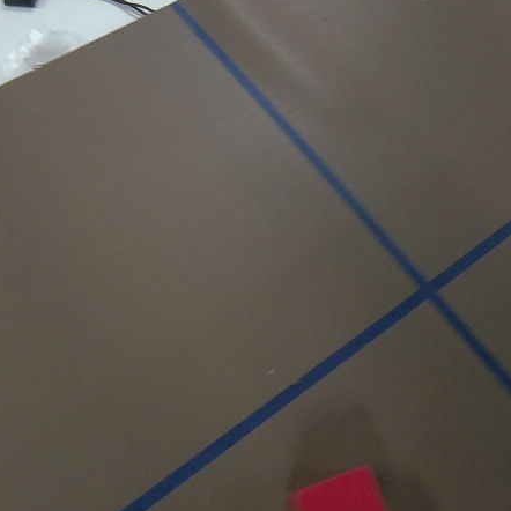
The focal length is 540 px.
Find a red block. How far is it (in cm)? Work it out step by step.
Location: (350, 491)
Opposite edges: (298, 490), (379, 490)
Span in pixels = 379 − 298 = 81 px
Real span ≈ 5.2 cm
Depth = focal length × real span / span in pixels = 540 × 5.2 / 81 = 34.7 cm
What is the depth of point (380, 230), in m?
0.468
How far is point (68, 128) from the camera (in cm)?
51.2
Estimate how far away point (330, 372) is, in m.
0.418
